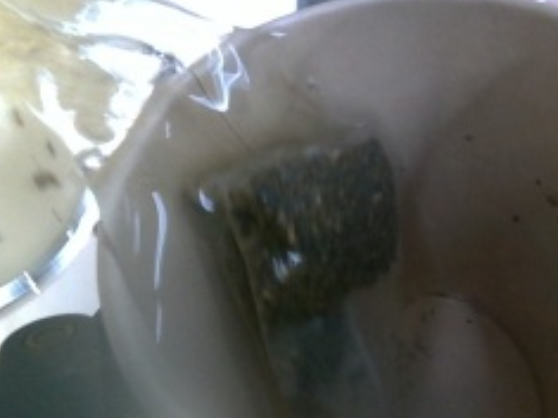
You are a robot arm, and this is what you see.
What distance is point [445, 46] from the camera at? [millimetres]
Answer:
Roughly 114mm from the viewpoint.
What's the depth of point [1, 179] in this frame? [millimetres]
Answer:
I'd say 127mm.
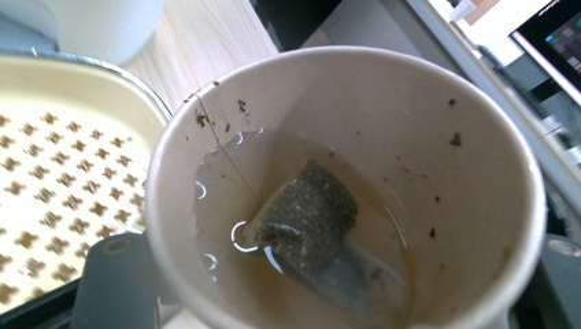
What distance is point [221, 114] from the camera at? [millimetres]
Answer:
Roughly 107mm from the viewpoint.
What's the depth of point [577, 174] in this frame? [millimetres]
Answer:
I'd say 1056mm.
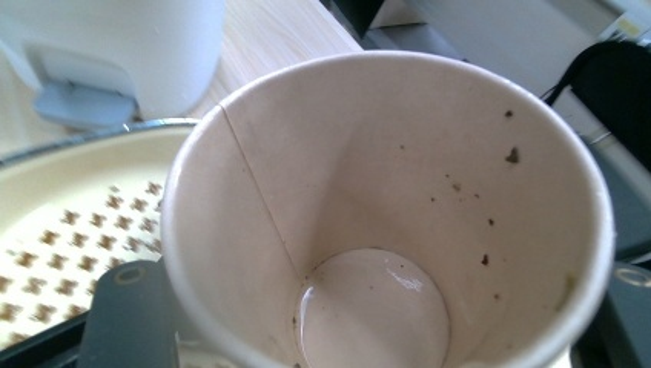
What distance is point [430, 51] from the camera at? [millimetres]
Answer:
Roughly 1915mm from the viewpoint.
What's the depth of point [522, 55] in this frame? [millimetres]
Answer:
I'd say 1350mm.
